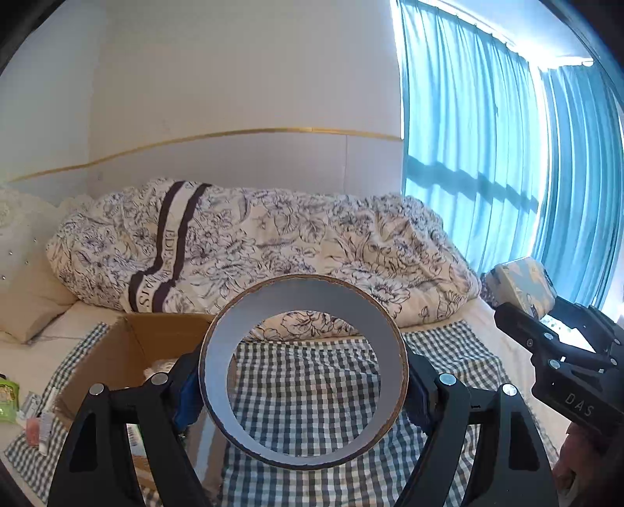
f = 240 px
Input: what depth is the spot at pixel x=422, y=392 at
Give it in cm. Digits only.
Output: 7
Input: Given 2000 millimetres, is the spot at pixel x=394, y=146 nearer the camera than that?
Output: yes
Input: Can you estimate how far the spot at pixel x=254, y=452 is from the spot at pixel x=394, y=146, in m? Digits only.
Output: 1.40
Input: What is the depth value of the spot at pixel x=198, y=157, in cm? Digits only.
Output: 113
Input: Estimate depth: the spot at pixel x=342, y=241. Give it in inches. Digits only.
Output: 29
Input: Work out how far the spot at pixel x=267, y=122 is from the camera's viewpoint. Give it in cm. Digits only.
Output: 109
